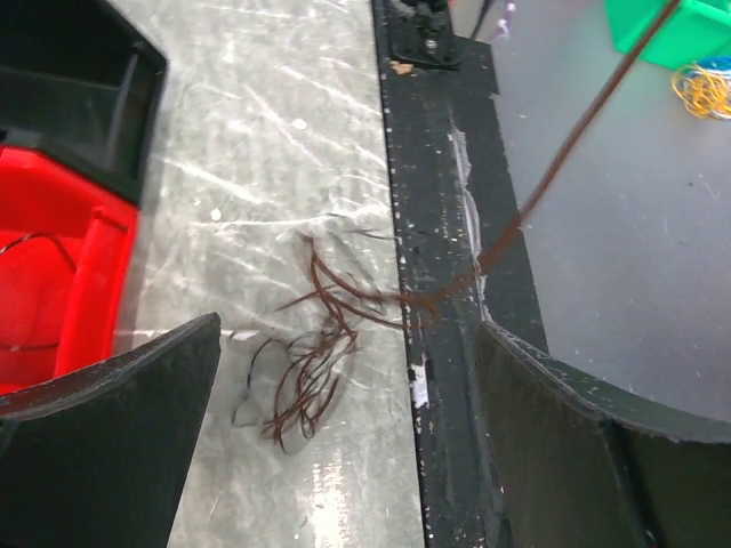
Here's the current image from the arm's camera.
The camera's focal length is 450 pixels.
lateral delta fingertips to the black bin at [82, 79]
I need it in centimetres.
19.9 left
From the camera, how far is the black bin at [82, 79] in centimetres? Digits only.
31.6
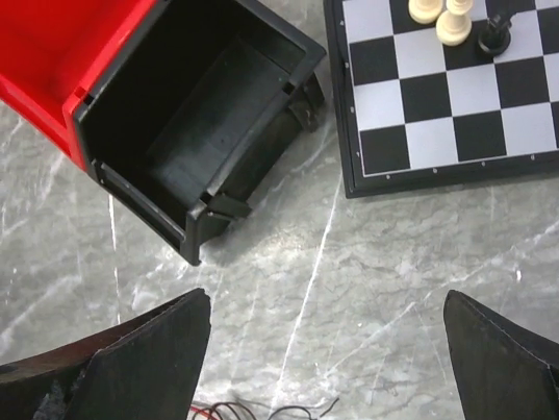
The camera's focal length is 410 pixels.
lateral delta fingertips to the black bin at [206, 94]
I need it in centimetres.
11.4 left
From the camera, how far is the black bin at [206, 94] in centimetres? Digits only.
35.4
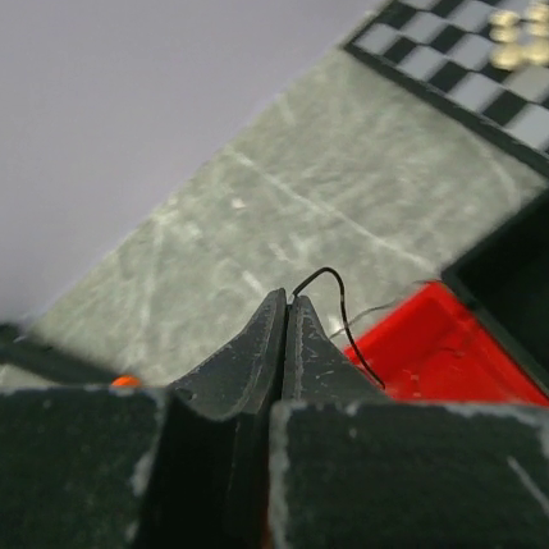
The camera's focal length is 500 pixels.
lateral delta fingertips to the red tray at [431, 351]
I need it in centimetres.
10.1 right
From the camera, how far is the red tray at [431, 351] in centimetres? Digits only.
40.3
